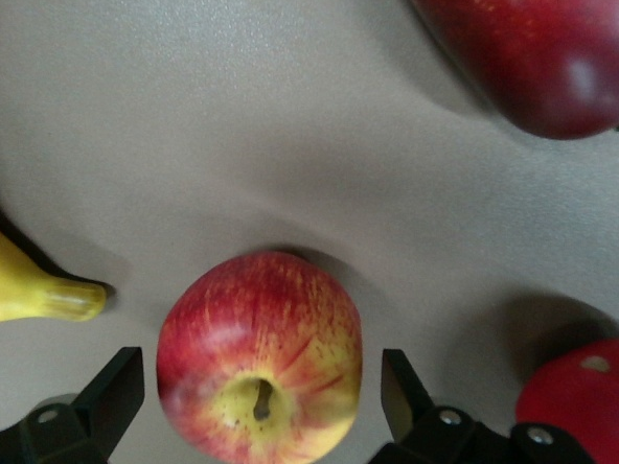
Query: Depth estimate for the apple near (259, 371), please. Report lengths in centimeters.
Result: Roughly 12.1 centimetres.
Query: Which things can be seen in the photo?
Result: An apple, two other red objects, a yellow tip, and black gripper fingers
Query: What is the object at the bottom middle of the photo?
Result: It is a red and yellow apple.
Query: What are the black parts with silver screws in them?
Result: Gripper fingers
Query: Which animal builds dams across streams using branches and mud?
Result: The beaver
